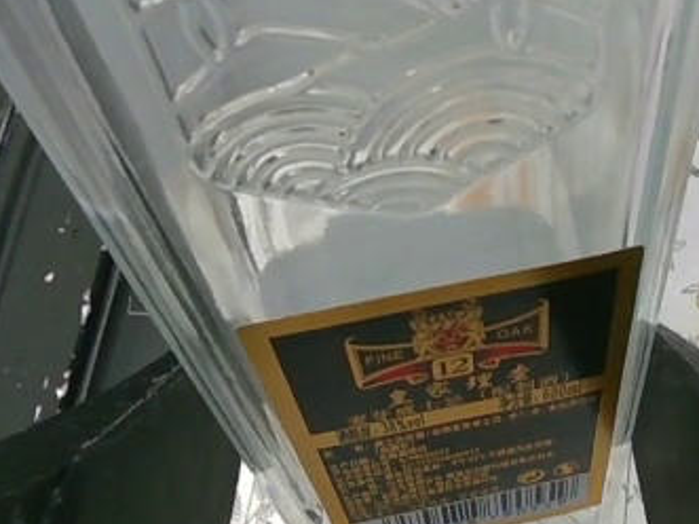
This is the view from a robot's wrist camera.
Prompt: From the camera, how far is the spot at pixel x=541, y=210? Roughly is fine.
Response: 80 millimetres

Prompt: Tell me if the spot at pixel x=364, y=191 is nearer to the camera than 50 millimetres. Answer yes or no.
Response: no

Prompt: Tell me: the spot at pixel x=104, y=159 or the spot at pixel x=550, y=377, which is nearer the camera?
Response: the spot at pixel x=104, y=159

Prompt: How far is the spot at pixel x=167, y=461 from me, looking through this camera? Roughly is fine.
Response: 110 millimetres

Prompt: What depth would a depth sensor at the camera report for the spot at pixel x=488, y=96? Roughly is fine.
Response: 70 millimetres

